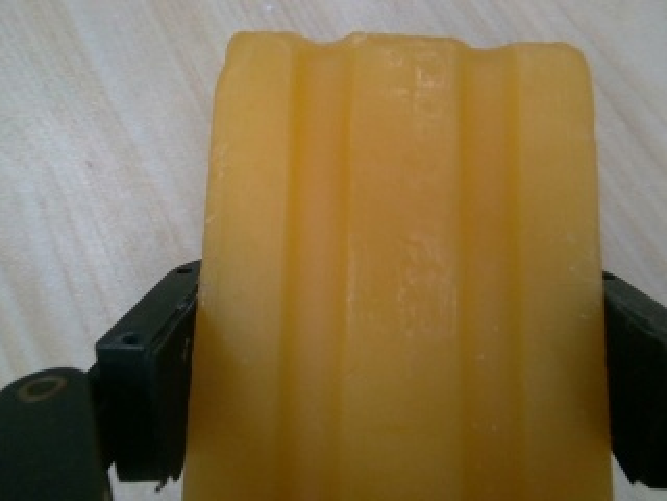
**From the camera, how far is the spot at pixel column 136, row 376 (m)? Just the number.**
0.064

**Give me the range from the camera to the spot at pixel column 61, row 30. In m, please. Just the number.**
0.116

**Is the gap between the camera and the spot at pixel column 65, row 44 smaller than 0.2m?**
Yes

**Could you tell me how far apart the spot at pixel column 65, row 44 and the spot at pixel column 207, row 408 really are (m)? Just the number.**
0.100

